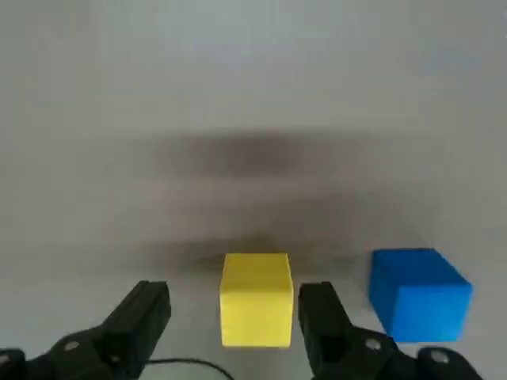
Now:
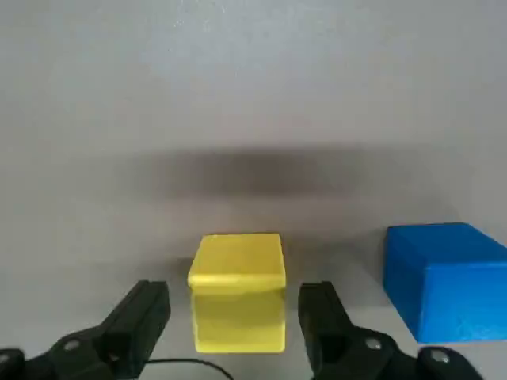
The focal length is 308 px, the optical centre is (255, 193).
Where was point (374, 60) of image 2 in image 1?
[369, 123]
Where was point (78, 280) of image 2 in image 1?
[120, 285]
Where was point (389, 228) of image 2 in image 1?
[374, 251]
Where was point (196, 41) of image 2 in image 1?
[230, 103]
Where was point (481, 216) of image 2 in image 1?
[449, 244]
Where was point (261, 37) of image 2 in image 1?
[281, 102]
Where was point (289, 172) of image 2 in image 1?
[298, 206]
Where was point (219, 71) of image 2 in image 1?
[246, 126]
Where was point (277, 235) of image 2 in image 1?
[285, 254]
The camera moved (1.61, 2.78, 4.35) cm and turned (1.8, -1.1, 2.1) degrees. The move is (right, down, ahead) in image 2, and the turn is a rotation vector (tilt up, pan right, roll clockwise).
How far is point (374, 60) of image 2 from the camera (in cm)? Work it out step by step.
Same point in image 1: (369, 123)
Lens distortion: small
Corrected for the turn = (369, 123) rotated by (-1.8, 1.1, -2.1) degrees = (372, 128)
Disparity in y = 128 - 60 = 68 px
Pixels from centre = 128 - 193 = -65 px
Depth = (focal length * move down - pixels from centre * move ahead) / disparity = (308 * 2.78 - (-65) * 4.35) / 68 = (856.24 - (-282.75)) / 68 = 1138.99 / 68 = 16.7 cm
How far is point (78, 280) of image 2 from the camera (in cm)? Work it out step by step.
Same point in image 1: (120, 285)
Lens distortion: small
Corrected for the turn = (120, 285) rotated by (-1.8, 1.1, -2.1) degrees = (129, 300)
Disparity in x = 129 - 78 = 51 px
Pixels from centre = 129 - 255 = -126 px
Depth = (focal length * move right - pixels from centre * move ahead) / disparity = (308 * 1.61 - (-126) * 4.35) / 51 = (495.88 - (-548.1)) / 51 = 1043.98 / 51 = 20.5 cm
